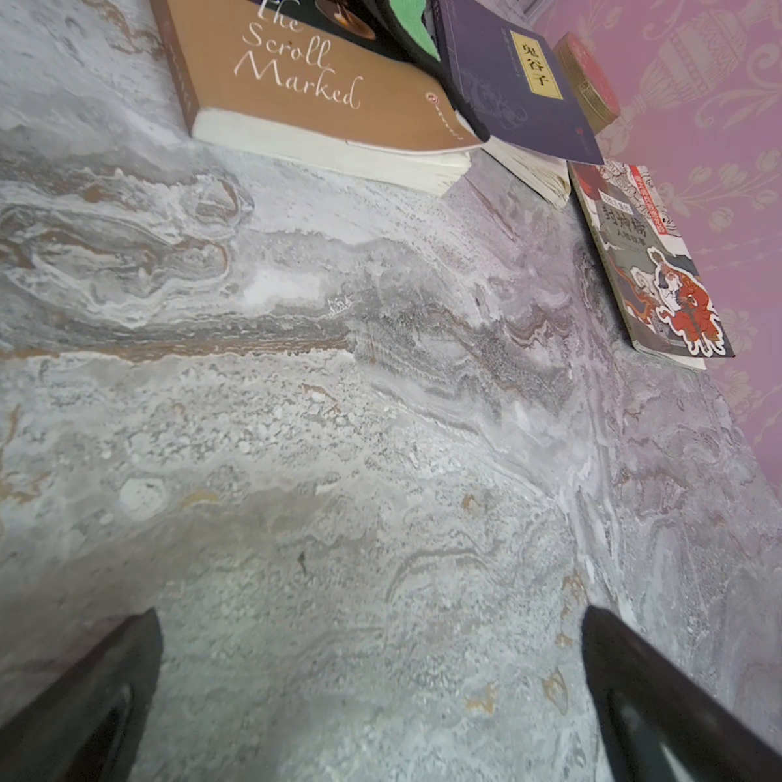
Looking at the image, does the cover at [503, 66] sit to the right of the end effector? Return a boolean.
true

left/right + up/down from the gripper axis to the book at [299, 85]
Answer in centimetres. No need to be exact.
Go 3 centimetres to the left and 11 centimetres up.

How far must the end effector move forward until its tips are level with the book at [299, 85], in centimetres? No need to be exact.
Something like 15 centimetres.

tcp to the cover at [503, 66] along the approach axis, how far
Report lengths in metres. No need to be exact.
It's 0.37 metres.

